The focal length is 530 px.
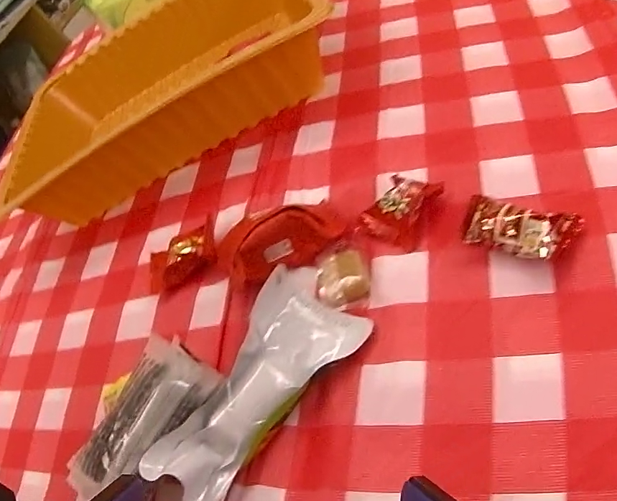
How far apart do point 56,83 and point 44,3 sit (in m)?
1.042

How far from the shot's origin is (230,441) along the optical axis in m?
0.207

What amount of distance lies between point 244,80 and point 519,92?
16.5cm

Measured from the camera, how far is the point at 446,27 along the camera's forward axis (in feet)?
1.164

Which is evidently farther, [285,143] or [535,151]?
[285,143]

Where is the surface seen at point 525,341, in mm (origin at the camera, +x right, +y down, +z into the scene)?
(88, 34, 203)

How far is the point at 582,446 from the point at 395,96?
0.233m

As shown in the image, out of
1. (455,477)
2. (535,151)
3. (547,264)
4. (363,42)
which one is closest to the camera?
(455,477)

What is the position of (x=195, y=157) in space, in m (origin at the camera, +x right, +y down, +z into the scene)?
(-0.079, -0.069, 0.378)

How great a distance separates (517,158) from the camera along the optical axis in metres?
0.261

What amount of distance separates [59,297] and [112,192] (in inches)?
3.37

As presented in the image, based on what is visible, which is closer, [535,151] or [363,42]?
[535,151]

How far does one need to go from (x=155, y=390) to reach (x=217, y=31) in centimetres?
36.1

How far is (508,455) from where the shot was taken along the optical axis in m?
0.179

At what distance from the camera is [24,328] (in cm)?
35.8

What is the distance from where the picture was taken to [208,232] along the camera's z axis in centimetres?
30.2

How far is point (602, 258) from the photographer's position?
20.9cm

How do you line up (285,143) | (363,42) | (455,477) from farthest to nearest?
(363,42)
(285,143)
(455,477)

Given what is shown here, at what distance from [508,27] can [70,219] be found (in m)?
0.346

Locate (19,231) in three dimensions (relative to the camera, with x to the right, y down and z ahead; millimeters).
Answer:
(-271, -28, 458)

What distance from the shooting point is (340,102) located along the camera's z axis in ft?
1.128

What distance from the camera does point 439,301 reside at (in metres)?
0.230
